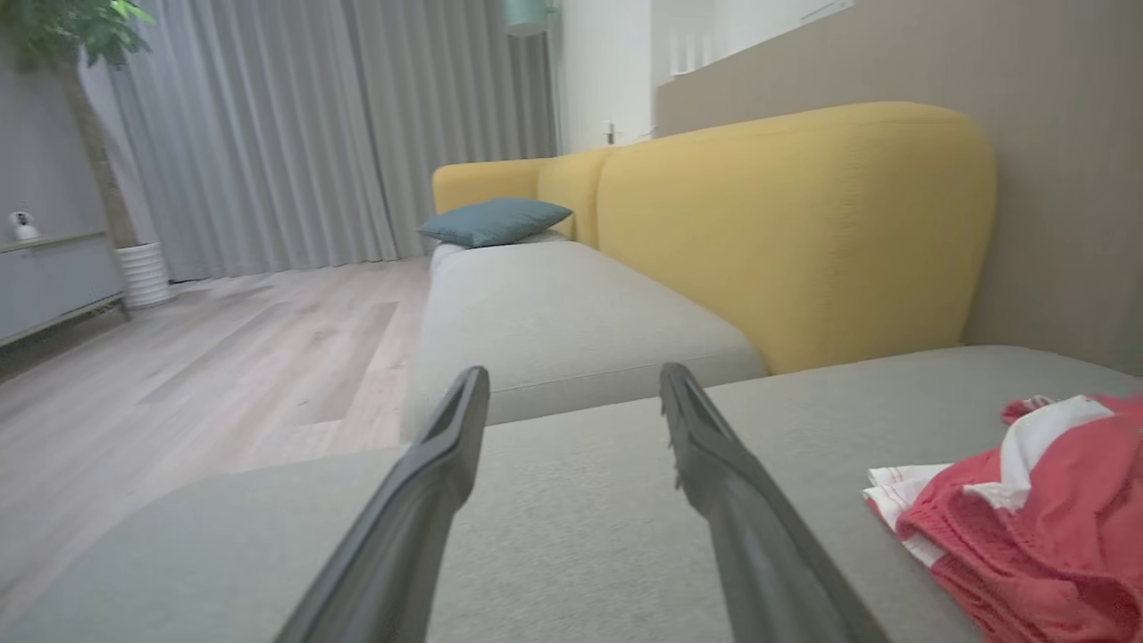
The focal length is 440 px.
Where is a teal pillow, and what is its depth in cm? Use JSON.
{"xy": [494, 221], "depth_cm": 165.5}
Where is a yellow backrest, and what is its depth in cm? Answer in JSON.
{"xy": [807, 217], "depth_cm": 61.8}
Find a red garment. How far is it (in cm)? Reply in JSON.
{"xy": [1038, 568], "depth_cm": 18.8}
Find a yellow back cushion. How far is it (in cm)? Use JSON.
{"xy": [569, 175], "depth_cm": 190.4}
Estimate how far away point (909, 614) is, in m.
0.219
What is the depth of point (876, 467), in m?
0.323
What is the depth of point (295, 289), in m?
2.707
